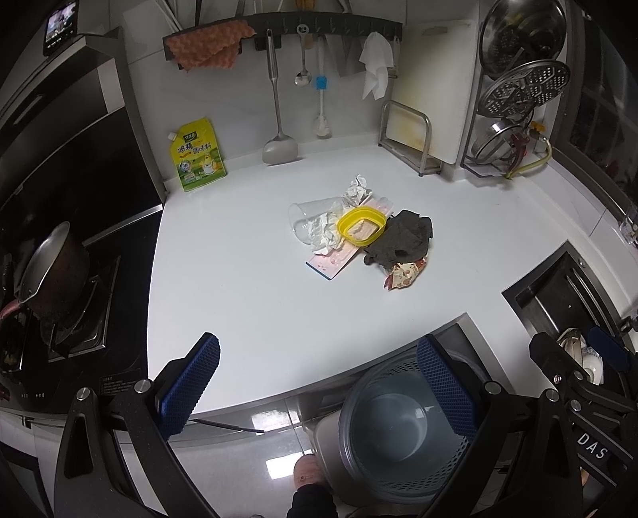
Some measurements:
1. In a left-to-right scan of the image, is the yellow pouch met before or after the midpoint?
Before
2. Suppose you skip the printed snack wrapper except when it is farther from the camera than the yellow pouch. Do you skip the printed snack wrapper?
Yes
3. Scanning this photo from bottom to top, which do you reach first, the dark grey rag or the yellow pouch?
The dark grey rag
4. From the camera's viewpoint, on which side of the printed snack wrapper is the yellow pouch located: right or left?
Left
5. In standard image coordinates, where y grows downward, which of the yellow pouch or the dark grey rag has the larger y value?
The dark grey rag
